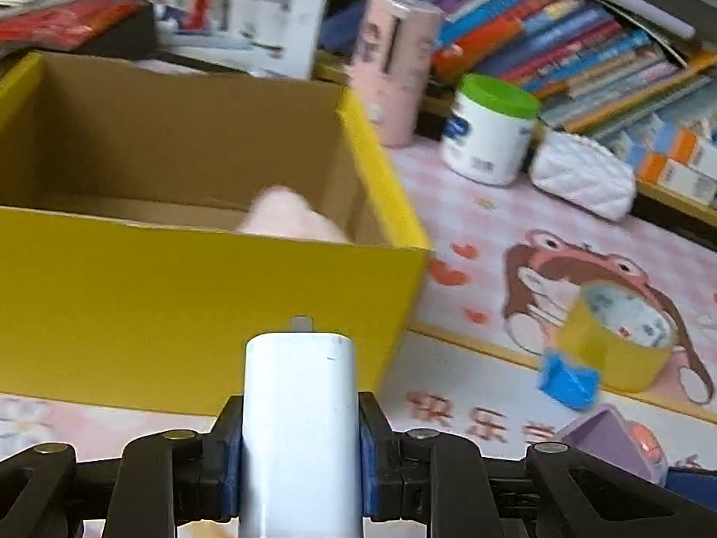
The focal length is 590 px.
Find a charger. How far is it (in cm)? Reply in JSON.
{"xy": [302, 418], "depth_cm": 12.0}
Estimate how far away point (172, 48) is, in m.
0.812
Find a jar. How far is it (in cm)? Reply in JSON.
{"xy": [490, 127], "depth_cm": 58.9}
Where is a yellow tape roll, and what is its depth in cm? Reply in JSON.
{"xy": [616, 333], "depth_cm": 38.8}
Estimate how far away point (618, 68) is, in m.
0.667
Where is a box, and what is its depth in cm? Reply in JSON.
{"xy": [79, 265], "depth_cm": 23.7}
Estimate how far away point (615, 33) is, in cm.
64.6
